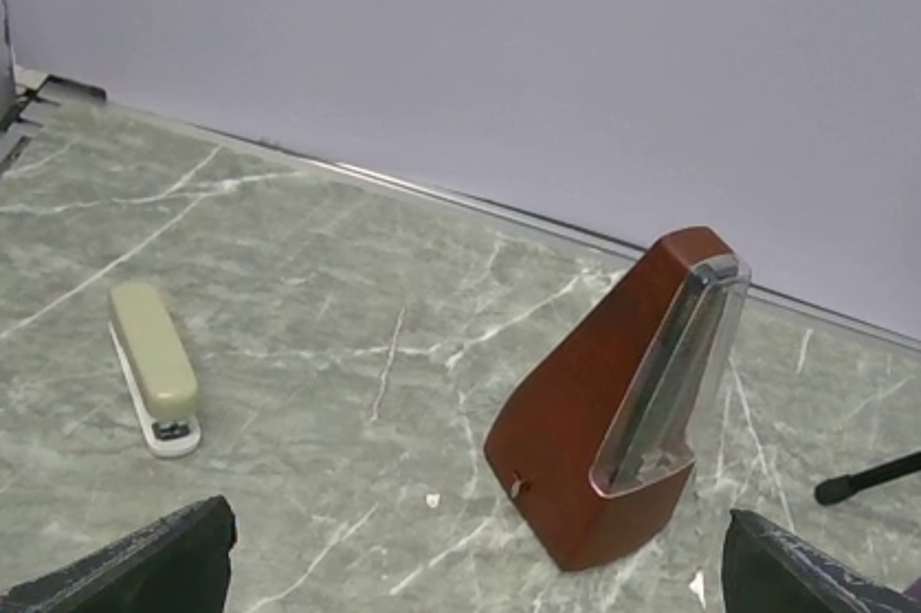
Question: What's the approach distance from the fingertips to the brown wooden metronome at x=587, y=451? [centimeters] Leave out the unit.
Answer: 21.1

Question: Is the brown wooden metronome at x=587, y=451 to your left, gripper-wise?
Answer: no

